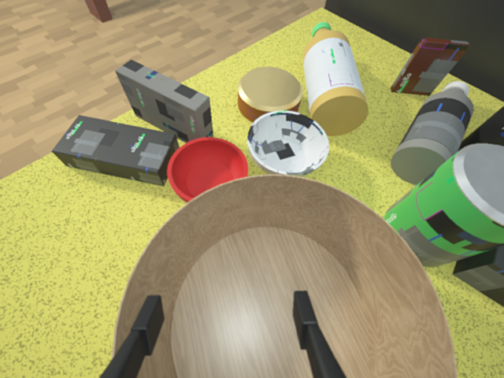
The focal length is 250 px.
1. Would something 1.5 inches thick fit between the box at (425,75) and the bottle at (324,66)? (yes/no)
yes
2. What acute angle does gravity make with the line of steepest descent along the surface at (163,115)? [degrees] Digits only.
0
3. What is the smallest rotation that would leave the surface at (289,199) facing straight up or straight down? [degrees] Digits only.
80
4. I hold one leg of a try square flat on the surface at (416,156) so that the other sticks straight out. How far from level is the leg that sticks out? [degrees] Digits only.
0
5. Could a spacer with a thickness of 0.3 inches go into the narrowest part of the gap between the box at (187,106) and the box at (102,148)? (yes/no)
yes
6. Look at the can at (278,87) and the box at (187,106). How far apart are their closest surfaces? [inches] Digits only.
2.1
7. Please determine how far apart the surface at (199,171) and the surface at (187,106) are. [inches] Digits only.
2.8
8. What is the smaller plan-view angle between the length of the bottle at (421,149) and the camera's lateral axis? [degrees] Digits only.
53
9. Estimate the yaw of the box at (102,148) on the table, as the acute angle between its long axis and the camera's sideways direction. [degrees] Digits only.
11
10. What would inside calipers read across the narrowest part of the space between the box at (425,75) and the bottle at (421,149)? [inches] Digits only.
0.6
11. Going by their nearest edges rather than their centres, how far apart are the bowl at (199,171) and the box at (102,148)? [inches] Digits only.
0.3
